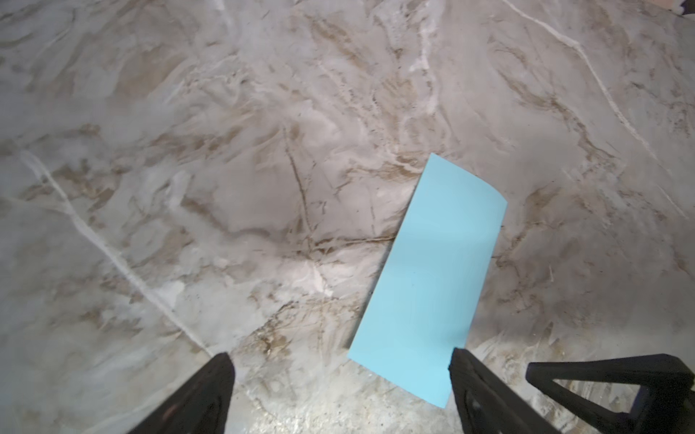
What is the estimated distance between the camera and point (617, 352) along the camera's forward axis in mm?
269

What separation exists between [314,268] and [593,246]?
0.32m

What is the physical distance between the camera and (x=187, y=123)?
0.646ft

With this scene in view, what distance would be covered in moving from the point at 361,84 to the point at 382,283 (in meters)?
0.18

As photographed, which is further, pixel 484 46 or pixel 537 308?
pixel 484 46

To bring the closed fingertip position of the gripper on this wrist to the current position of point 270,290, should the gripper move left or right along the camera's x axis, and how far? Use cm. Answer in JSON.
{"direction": "left", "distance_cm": 5.6}

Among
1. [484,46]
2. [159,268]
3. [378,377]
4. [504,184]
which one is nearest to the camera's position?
[159,268]

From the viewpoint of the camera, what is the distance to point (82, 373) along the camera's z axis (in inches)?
6.36

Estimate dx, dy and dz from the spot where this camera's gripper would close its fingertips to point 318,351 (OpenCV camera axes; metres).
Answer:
(-0.018, 0.042, 0.103)

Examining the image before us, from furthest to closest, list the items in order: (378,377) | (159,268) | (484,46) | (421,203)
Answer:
(484,46) > (421,203) > (378,377) > (159,268)

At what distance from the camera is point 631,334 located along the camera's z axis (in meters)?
0.28

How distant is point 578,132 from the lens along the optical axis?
11.79 inches

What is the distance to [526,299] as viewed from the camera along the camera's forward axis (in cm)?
25.0

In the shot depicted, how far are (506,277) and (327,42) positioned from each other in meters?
0.28

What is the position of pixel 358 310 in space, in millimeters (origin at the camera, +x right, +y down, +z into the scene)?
(13, 66, 209)

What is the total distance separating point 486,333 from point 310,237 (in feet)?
0.62

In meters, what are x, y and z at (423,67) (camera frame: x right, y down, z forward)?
(0.086, -0.160, 0.259)

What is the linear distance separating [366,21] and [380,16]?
0.02m

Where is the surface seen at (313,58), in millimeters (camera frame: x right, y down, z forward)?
(-27, -151, 230)

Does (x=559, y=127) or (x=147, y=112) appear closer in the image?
(x=147, y=112)

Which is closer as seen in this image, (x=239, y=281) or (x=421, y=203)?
(x=239, y=281)

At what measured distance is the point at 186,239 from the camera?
0.19m

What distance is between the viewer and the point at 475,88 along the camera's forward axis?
27.1 cm

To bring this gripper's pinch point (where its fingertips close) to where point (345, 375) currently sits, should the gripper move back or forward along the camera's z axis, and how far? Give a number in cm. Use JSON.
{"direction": "forward", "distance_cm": 10.5}

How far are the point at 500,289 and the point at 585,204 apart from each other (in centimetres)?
15.8

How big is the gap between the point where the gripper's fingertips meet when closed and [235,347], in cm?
12.5

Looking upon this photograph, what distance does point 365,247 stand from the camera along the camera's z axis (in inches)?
8.56
